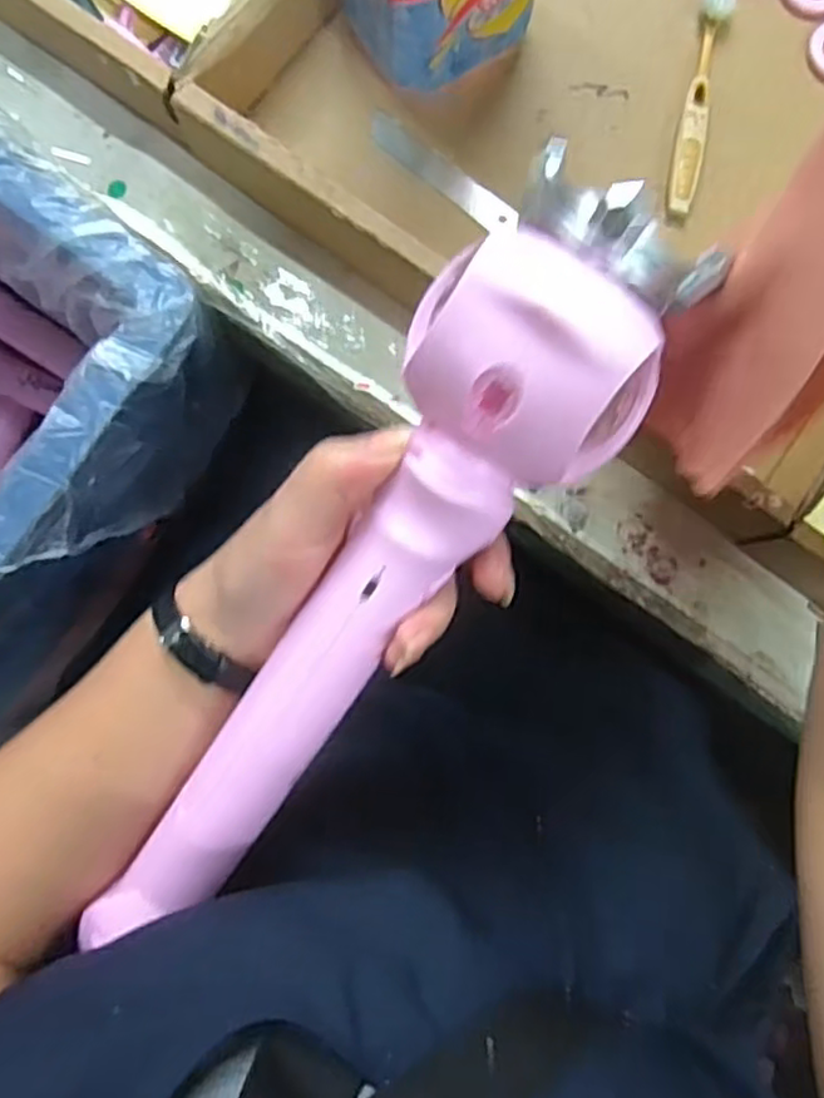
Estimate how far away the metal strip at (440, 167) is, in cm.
41.3
